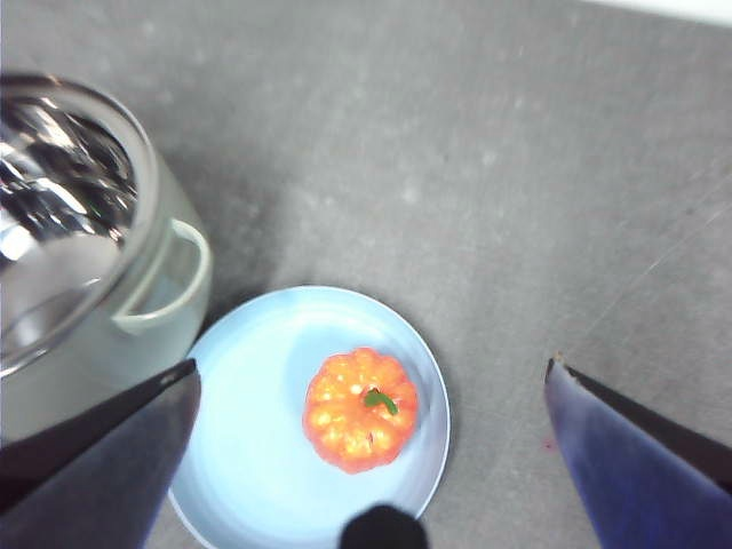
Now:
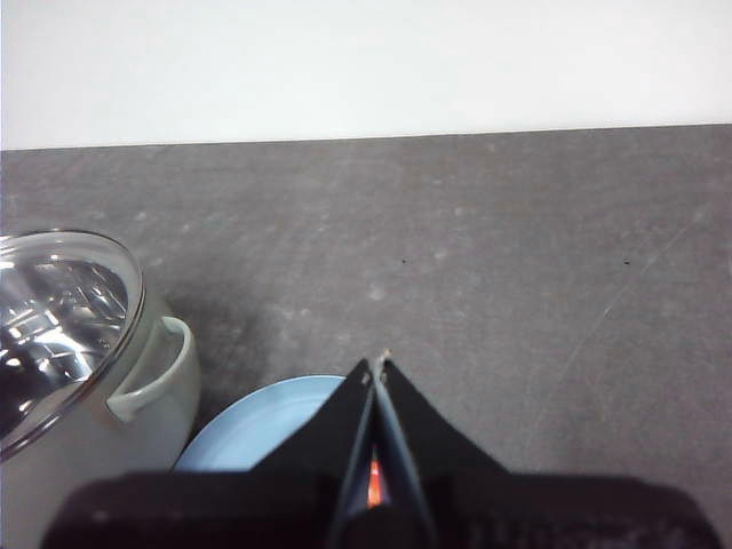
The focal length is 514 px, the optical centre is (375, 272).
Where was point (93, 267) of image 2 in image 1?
[97, 129]
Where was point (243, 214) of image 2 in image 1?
[267, 53]
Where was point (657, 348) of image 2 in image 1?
[692, 320]
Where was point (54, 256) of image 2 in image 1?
[51, 106]
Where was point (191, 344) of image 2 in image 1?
[208, 262]
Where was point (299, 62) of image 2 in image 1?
out of view
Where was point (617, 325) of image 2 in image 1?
[659, 285]
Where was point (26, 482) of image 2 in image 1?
[34, 394]
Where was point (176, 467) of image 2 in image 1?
[186, 361]
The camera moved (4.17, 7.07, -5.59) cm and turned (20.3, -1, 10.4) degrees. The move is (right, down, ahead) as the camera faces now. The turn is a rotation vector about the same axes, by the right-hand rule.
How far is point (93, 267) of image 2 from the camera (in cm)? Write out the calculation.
Match in image 1: (97, 129)
Lens distortion: small
Without the rotation = (97, 129) rotated by (-20.3, 1, -10.4) degrees = (109, 364)
Disparity in y = 364 - 267 = 97 px
Pixels from centre = 364 - 272 = 92 px
Depth = (focal length × move down - pixels from centre × move ahead) / disparity = (514 × 7.07 - 92 × (-5.59)) / 97 = (3633.98 - (-514.28)) / 97 = 4148.26 / 97 = 42.8 cm
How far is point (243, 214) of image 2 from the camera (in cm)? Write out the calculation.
Match in image 1: (267, 53)
Lens distortion: small
Without the rotation = (267, 53) rotated by (-20.3, 1, -10.4) degrees = (265, 267)
Disparity in y = 267 - 214 = 53 px
Pixels from centre = 267 - 272 = -5 px
Depth = (focal length × move down - pixels from centre × move ahead) / disparity = (514 × 7.07 - (-5) × (-5.59)) / 53 = (3633.98 - 27.95) / 53 = 3606.03 / 53 = 68.0 cm
